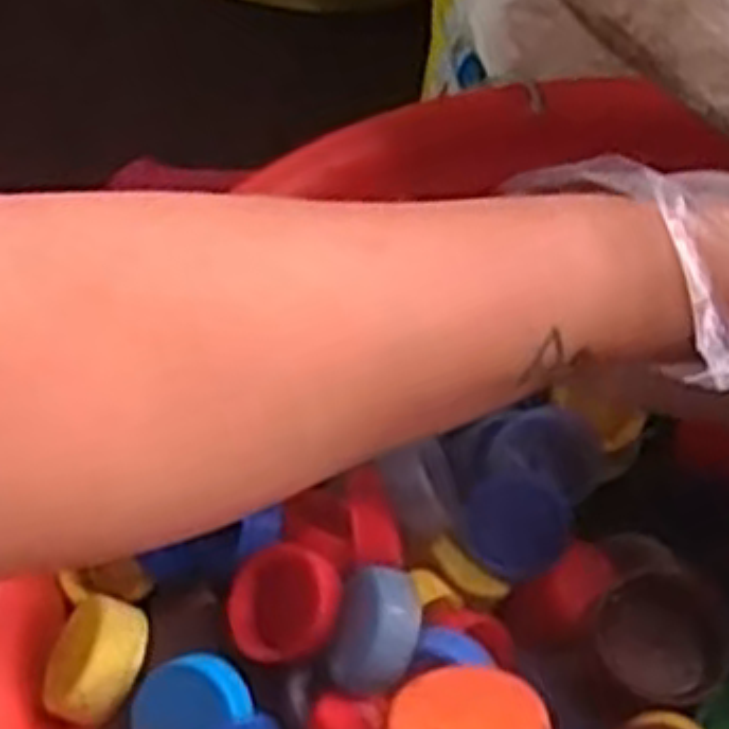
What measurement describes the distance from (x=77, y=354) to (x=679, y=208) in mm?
145

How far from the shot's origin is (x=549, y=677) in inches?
15.42

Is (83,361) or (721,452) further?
(721,452)

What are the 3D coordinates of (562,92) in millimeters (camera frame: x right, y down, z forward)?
(72, -100, 490)

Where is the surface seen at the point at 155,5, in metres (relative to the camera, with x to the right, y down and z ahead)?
(-0.141, -0.243, 0.928)

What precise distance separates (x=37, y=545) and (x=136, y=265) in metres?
0.062

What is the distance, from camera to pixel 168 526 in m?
0.310

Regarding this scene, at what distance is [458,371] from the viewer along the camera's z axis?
0.322 m

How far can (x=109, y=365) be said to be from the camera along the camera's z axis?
28.2 centimetres

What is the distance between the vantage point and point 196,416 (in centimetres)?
29.1

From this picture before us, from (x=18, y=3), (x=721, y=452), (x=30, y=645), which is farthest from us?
(x=18, y=3)

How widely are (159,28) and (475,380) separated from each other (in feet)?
2.189

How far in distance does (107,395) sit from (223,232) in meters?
0.043

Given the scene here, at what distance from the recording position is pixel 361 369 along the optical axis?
306mm

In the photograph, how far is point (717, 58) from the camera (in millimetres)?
394

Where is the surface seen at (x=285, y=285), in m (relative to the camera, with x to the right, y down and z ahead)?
(-0.017, -0.017, 0.297)

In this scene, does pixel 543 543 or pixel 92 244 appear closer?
pixel 92 244

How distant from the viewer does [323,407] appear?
12.01 inches

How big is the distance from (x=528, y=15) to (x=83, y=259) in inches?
9.98

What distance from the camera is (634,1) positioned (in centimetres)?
39.7

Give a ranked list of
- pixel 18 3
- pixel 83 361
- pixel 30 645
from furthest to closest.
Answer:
pixel 18 3 → pixel 30 645 → pixel 83 361

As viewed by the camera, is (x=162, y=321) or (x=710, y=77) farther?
(x=710, y=77)

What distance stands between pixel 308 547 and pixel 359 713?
45mm
